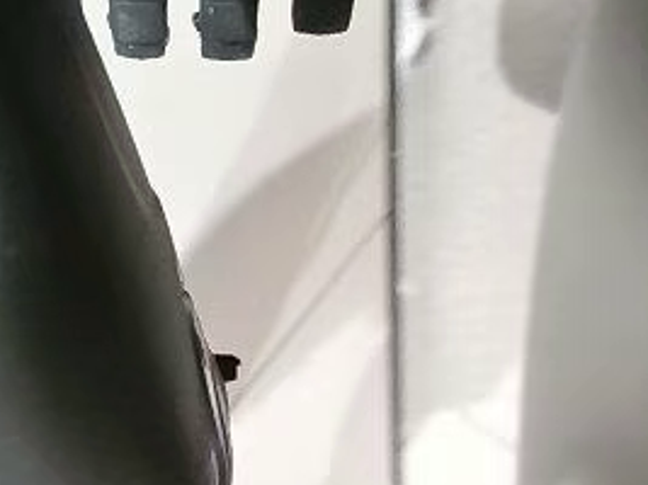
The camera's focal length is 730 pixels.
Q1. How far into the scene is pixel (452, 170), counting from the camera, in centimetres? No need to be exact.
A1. 83 centimetres.

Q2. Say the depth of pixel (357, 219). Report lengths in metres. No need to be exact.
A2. 0.64 metres.

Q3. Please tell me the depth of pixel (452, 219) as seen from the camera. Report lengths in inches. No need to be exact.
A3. 33 inches.

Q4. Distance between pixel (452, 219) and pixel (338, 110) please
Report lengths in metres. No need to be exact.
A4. 0.30 metres.

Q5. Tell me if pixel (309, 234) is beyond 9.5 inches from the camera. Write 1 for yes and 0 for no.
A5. 1

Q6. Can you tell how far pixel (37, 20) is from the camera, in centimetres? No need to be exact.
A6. 6 centimetres.

